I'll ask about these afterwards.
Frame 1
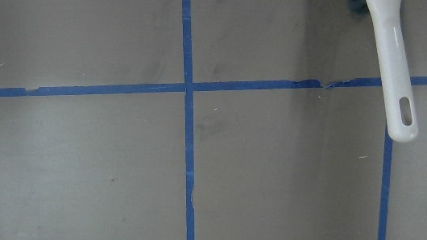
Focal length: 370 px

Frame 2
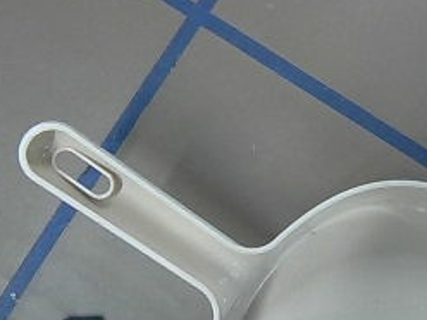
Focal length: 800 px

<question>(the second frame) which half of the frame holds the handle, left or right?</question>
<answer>left</answer>
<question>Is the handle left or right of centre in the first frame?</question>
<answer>right</answer>
